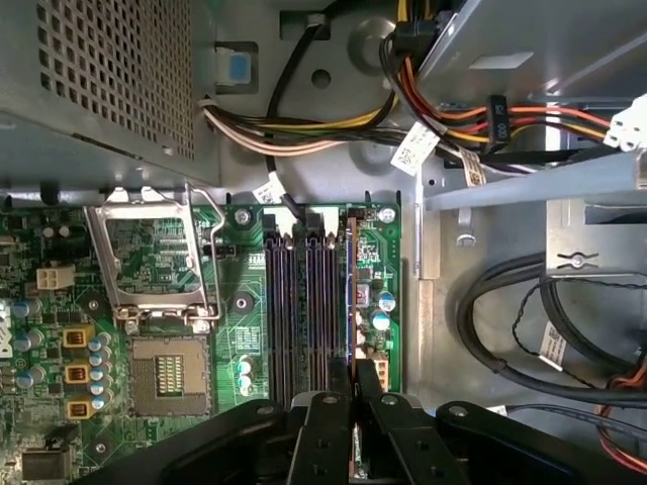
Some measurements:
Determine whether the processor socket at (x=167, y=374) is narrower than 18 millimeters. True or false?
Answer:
False.
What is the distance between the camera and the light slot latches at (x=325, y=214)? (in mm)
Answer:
181 millimeters.
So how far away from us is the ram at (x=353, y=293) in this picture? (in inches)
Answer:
7.7 inches.
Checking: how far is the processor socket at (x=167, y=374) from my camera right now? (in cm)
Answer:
20.2 centimeters.
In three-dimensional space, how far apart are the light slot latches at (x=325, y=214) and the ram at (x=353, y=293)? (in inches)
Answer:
1.7 inches.
